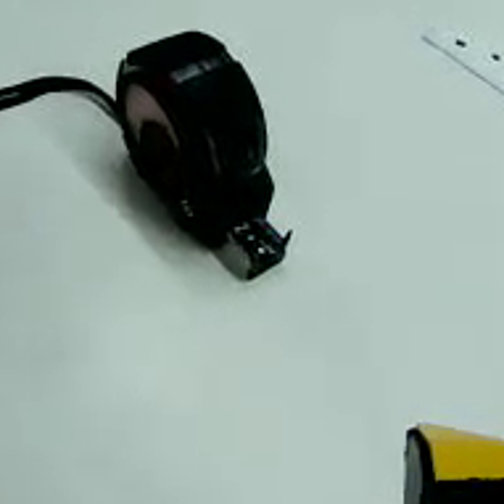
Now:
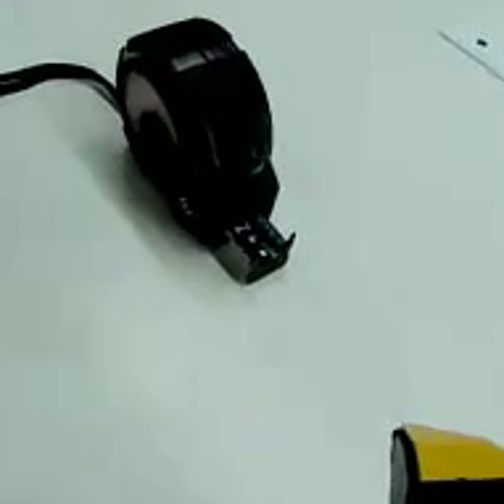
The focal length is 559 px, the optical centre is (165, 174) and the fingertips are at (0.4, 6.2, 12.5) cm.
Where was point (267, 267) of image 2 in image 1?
[266, 264]
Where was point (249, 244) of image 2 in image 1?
[248, 242]
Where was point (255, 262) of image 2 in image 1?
[255, 260]
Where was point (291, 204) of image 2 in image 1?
[287, 205]
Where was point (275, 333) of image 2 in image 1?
[276, 333]
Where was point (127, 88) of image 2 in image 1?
[128, 99]
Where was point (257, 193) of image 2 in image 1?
[254, 194]
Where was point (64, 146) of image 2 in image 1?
[65, 156]
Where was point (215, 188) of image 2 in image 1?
[214, 191]
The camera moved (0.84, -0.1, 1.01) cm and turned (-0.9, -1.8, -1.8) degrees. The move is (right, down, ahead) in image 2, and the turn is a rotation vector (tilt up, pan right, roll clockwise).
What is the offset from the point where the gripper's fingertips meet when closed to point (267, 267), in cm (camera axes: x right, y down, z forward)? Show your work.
Match in image 1: (266, 264)
Lens distortion: small
Without the rotation = (266, 264) rotated by (0.9, 1.8, 1.8) degrees = (281, 259)
Shift in x = 281 - 267 = 14 px
Pixels from centre = 281 - 165 = 116 px
Depth = (focal length × move right - pixels from centre × move ahead) / shift = (559 × 0.84 - 116 × 1.01) / 14 = (469.56 - 117.16) / 14 = 352.4 / 14 = 25.2 cm
Right of the camera = (x - centre x) × depth / focal length = (267 - 165) × 25.2 / 559 = 4.6 cm
Down from the camera = (y - centre y) × depth / focal length = (267 - 174) × 25.2 / 559 = 4.2 cm
Offset = (right, down, depth) - fingertips = (4.6, 4.2, 25.2) - (0.4, 6.2, 12.5) = (4.2, -2.0, 12.7) cm
Between the fingers? no
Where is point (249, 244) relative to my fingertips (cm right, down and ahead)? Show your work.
Match in image 1: (248, 242)
Lens distortion: small
Without the rotation = (248, 242) rotated by (0.9, 1.8, 1.8) degrees = (264, 236)
Shift in x = 264 - 249 = 15 px
Pixels from centre = 264 - 165 = 99 px
Depth = (focal length × move right - pixels from centre × move ahead) / shift = (559 × 0.84 - 99 × 1.01) / 15 = (469.56 - 99.99) / 15 = 369.57 / 15 = 24.6 cm
Right of the camera = (x - centre x) × depth / focal length = (249 - 165) × 24.6 / 559 = 3.7 cm
Down from the camera = (y - centre y) × depth / focal length = (244 - 174) × 24.6 / 559 = 3.1 cm
Offset = (right, down, depth) - fingertips = (3.7, 3.1, 24.6) - (0.4, 6.2, 12.5) = (3.3, -3.1, 12.1) cm
Between the fingers? no
